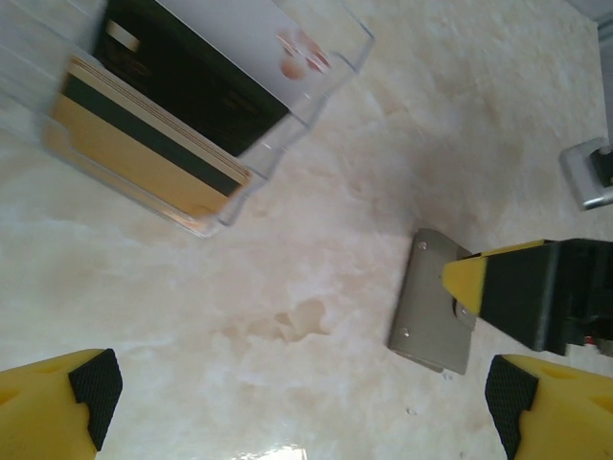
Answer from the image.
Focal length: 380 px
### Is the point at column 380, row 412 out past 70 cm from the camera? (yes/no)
no

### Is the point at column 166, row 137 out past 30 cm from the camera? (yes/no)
no

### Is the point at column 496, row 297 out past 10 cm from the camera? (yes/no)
yes

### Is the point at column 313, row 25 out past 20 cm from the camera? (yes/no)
yes

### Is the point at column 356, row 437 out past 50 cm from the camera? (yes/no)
no

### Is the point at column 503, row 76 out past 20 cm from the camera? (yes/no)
yes

